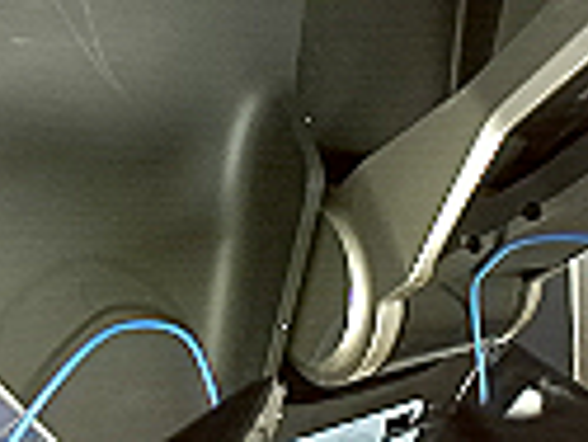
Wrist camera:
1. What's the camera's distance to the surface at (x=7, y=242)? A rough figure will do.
21 centimetres or so.
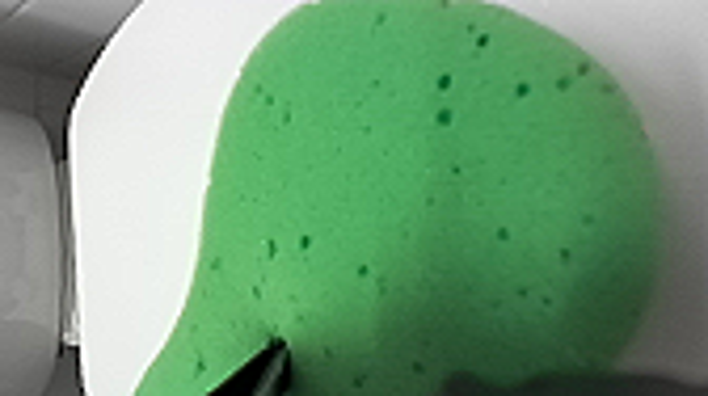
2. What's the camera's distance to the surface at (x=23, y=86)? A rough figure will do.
59 centimetres or so.
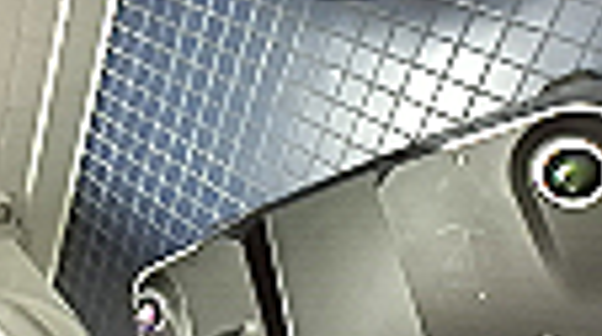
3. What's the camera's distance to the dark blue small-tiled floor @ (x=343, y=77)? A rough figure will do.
76 centimetres or so.
